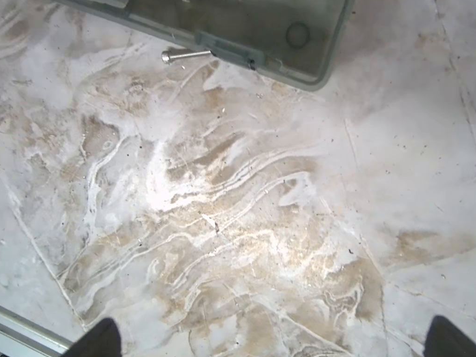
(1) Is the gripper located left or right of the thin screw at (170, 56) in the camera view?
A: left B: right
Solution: B
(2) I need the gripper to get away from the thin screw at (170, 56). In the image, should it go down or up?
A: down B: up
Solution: A
